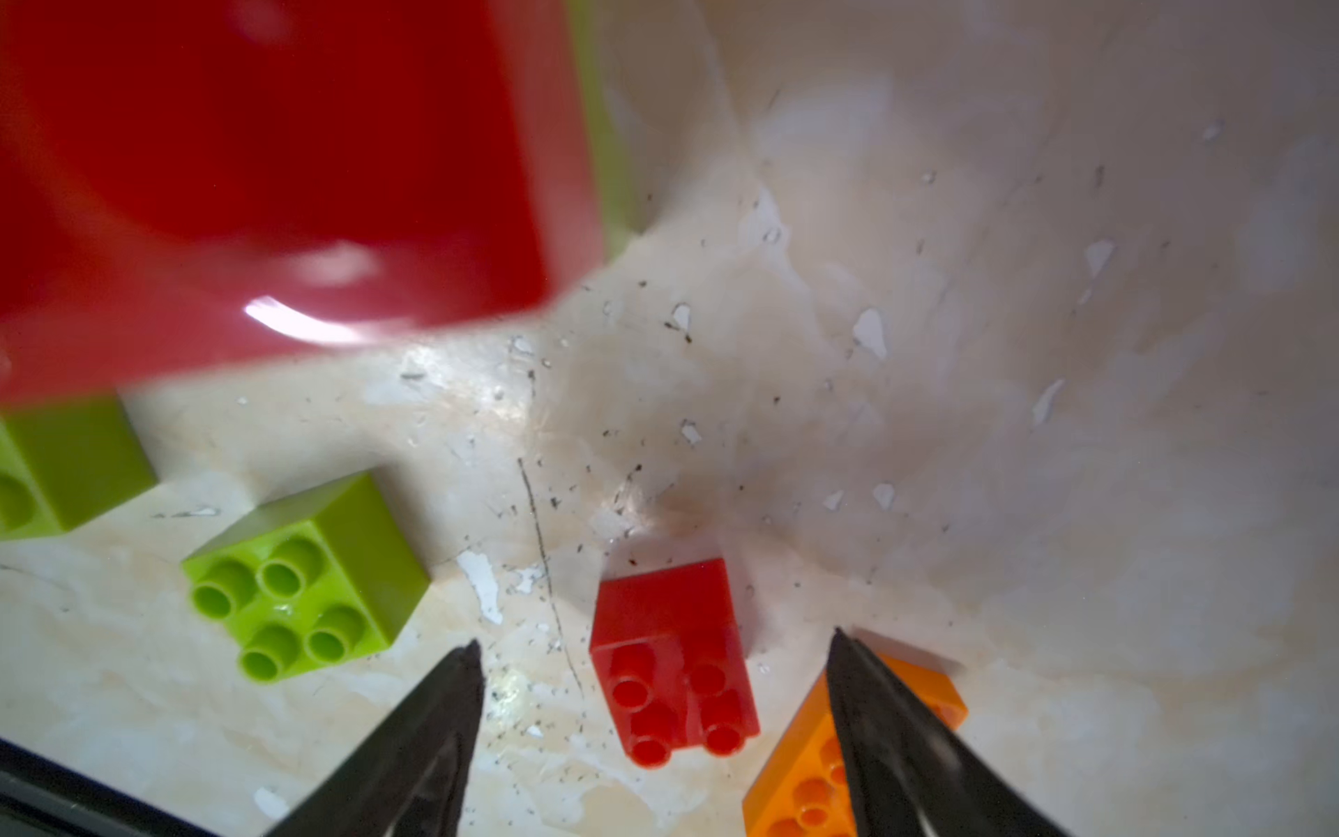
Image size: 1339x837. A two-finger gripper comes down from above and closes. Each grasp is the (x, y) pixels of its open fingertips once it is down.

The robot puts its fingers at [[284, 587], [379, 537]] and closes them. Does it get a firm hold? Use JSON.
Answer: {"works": false, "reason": "too_narrow"}

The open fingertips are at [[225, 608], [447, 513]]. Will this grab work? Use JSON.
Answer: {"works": true}

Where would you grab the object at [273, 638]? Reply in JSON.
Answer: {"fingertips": [[260, 450], [384, 658]]}

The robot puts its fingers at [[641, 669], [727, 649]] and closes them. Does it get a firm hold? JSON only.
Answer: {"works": false, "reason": "too_narrow"}

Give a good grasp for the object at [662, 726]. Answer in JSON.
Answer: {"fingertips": [[570, 660], [787, 619]]}

